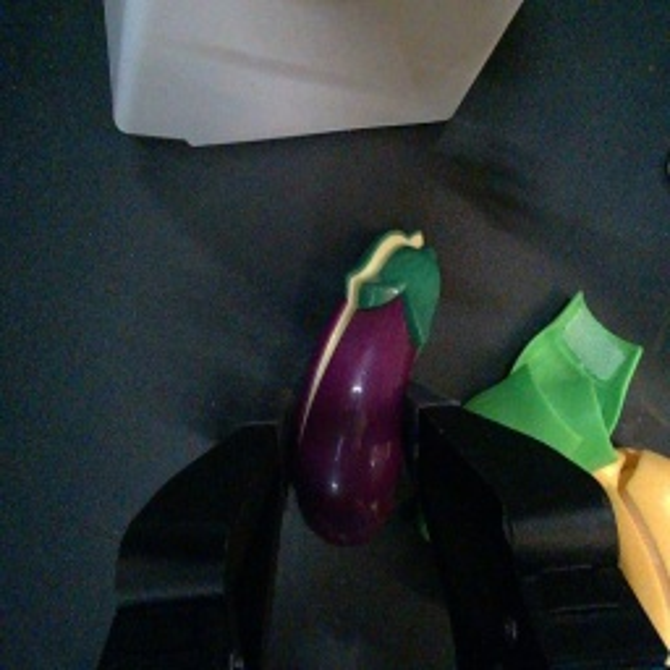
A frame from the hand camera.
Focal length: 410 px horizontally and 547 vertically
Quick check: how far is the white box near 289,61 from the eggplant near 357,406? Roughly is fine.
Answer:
Somewhere around 7 cm.
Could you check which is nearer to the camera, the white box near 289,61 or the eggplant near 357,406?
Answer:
Pretty sure it's the white box.
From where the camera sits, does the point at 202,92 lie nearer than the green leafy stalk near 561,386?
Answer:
yes
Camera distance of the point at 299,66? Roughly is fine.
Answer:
Approximately 9 cm.
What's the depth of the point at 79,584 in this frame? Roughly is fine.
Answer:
Depth: 16 cm.
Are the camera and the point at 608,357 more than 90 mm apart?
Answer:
yes
